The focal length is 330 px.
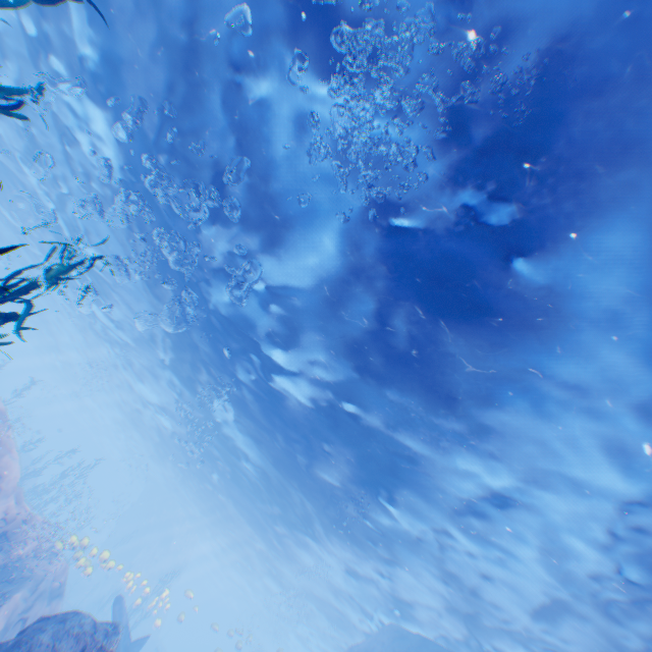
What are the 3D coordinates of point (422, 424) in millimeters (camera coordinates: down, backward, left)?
(3023, -10023, -2960)

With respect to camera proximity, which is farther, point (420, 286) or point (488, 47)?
point (420, 286)

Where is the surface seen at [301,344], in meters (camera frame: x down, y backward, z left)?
(0.67, -11.65, 0.89)

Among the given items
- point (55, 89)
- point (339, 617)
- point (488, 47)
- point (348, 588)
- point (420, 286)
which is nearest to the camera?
point (488, 47)

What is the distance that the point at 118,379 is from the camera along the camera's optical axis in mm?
30250

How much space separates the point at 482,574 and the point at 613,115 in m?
14.2

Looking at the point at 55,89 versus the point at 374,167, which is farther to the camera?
the point at 55,89

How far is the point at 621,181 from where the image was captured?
501 centimetres

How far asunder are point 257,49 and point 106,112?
7854 mm

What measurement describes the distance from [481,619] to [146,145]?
73.8 feet

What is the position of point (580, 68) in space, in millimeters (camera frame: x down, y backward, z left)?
(-3711, -4703, -3667)

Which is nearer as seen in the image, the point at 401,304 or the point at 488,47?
the point at 488,47

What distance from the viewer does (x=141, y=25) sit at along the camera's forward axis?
895 centimetres

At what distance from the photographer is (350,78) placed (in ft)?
21.4

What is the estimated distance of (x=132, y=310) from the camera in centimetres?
1962

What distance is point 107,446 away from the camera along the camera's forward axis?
6106 cm

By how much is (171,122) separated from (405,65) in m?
7.64

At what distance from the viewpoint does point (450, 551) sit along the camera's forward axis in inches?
489

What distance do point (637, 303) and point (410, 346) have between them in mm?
4583

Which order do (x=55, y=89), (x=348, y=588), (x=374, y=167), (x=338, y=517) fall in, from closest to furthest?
1. (x=374, y=167)
2. (x=55, y=89)
3. (x=338, y=517)
4. (x=348, y=588)

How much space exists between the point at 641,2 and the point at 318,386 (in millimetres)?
11191

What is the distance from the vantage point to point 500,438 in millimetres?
8594

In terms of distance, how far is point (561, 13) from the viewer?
4.56 metres
